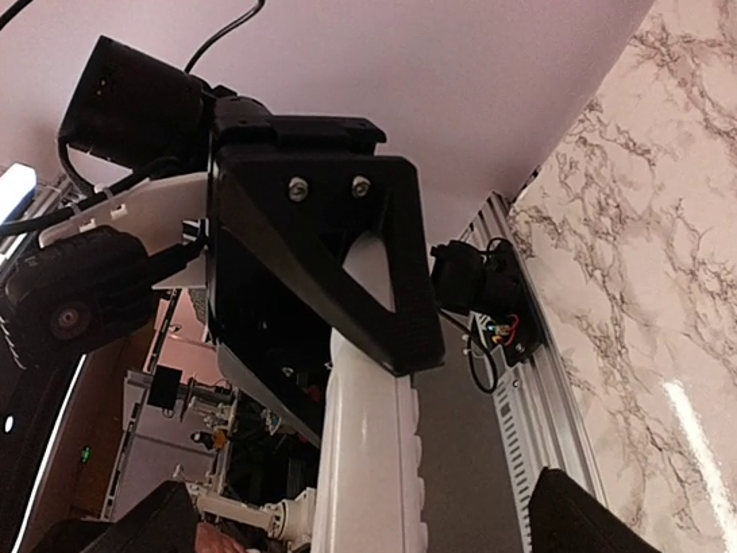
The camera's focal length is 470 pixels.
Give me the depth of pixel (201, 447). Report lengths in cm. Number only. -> 343.1
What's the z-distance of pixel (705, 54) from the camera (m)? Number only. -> 0.388
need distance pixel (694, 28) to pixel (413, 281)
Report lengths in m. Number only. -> 0.554
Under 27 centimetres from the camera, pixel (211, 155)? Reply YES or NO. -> YES
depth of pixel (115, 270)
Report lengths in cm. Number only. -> 13.5
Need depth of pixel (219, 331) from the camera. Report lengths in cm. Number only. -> 17.2
